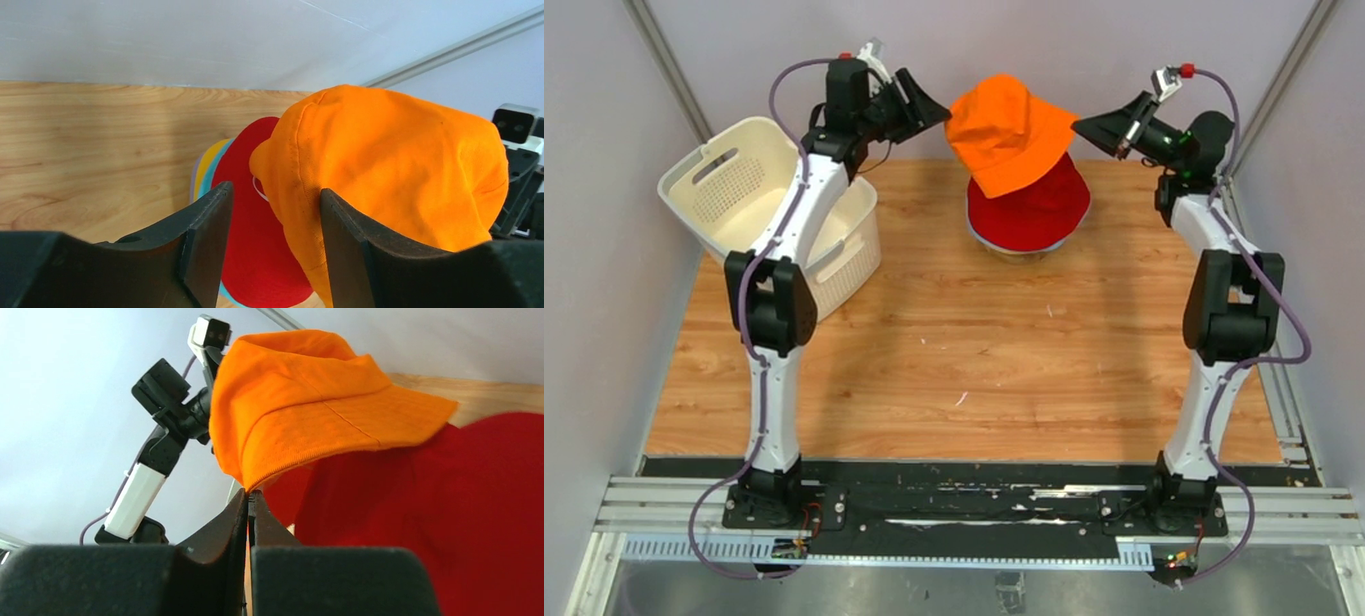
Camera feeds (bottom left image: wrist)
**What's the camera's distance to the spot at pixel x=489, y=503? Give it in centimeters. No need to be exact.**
18

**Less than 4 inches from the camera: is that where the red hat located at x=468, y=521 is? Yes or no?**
No

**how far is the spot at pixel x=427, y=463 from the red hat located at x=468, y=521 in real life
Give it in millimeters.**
42

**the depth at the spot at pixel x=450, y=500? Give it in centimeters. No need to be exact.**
19

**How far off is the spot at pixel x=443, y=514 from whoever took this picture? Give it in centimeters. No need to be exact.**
18

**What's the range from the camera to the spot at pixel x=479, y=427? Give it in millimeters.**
243

